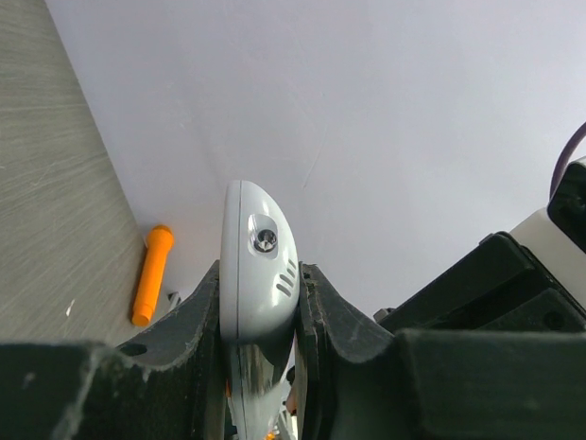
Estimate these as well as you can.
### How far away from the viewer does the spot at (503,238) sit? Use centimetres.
20 centimetres

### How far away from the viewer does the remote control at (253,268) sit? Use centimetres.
10 centimetres

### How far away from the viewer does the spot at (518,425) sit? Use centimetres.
3 centimetres

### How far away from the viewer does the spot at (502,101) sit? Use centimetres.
75 centimetres

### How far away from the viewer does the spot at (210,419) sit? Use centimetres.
8 centimetres

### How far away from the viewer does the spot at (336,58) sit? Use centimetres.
70 centimetres

